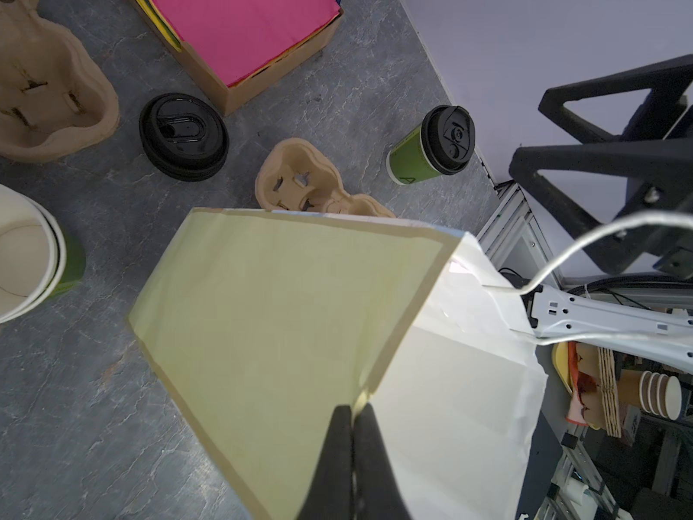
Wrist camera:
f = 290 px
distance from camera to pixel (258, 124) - 390 mm.
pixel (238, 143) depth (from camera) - 376 mm.
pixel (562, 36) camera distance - 455 mm.
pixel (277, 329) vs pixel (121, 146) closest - Pixel (277, 329).
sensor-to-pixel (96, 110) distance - 283 mm.
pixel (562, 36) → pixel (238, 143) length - 522 mm.
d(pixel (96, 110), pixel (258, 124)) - 168 mm.
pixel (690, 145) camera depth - 123 mm.
